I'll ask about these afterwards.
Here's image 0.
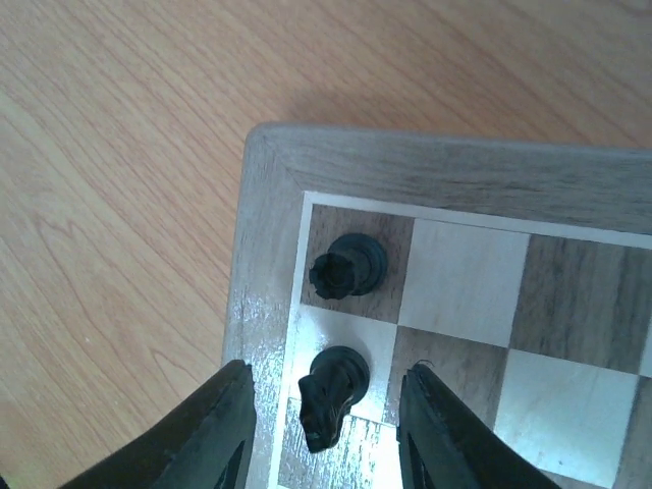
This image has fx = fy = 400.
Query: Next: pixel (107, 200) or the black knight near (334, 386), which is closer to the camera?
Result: The nearer one is the black knight near (334, 386).
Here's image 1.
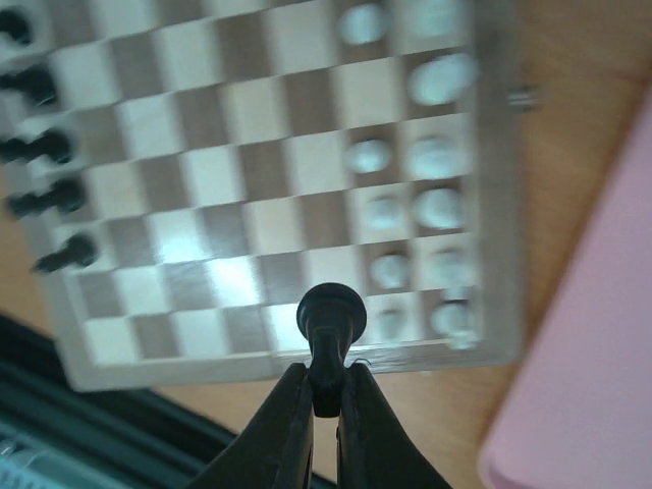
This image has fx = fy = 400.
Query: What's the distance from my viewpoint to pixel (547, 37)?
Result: It's 20.4 centimeters away.
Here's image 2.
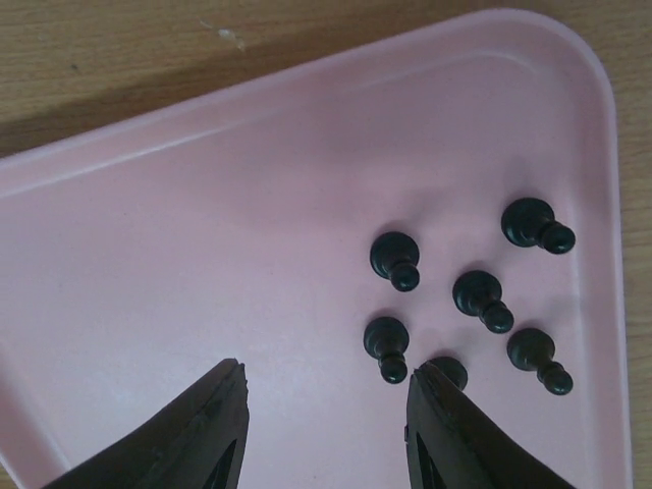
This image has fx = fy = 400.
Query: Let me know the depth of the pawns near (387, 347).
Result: It's about 12.9 centimeters away.
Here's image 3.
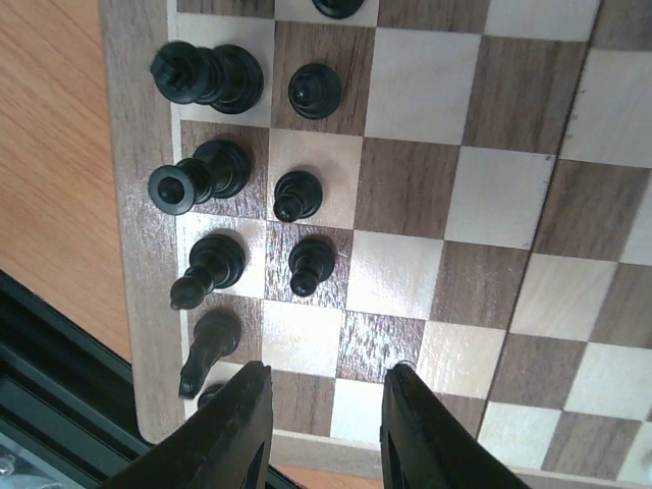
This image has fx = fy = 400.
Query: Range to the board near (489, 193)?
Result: I'd say 12.5 centimeters.
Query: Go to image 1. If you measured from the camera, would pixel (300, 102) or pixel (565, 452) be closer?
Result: Pixel (300, 102) is closest.
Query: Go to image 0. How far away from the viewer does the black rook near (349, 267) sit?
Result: I'd estimate 8.9 centimeters.
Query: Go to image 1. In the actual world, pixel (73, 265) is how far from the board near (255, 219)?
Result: Estimated: 11.9 centimeters.
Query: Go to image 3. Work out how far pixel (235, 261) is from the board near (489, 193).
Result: 8.6 centimeters
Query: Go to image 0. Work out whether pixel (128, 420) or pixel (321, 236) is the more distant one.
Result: Pixel (128, 420) lies farther out.
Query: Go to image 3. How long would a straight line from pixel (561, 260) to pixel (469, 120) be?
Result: Close to 5.6 centimeters.
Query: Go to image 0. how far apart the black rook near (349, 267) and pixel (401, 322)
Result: 3.4 centimeters
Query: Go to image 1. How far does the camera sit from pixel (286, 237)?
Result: Its depth is about 22.1 centimeters.
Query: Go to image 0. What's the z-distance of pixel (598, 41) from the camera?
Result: I'd say 11.5 centimeters.
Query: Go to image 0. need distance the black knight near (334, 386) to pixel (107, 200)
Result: 13.0 centimeters or so.
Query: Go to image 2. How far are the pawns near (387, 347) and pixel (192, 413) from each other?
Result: 7.8 centimeters or so.
